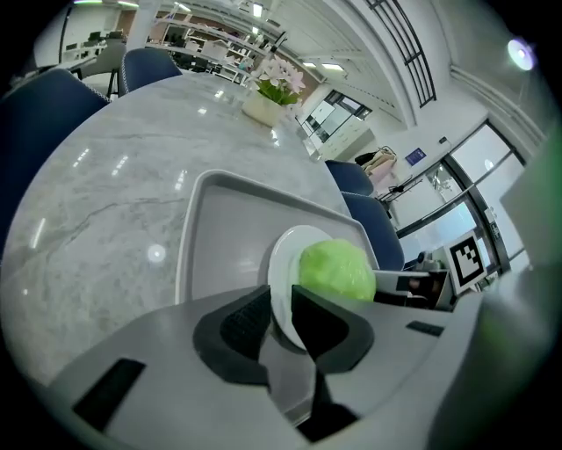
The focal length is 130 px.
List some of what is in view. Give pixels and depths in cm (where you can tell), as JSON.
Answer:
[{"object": "plate", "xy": [285, 264], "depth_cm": 14.3}, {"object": "cabbage", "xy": [336, 271]}]

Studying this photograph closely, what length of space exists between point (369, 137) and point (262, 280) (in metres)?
4.51

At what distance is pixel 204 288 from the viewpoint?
0.09 meters

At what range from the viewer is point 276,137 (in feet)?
1.20

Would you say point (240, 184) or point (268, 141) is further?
point (268, 141)

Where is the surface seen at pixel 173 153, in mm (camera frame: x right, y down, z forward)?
(-146, -97, 141)

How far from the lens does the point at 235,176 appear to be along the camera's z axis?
0.475 feet

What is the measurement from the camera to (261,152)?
0.27 meters

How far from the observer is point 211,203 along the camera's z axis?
5.14 inches

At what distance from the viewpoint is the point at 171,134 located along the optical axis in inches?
5.95

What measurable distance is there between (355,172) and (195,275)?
35.90 inches

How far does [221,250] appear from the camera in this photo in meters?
0.12

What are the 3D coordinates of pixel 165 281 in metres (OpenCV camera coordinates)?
(-0.094, 0.047, 0.084)

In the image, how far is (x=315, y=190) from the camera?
33.4 cm

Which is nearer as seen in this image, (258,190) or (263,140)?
(258,190)

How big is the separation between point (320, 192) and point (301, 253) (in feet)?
0.80

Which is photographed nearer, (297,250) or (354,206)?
(297,250)

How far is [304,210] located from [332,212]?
0.237ft
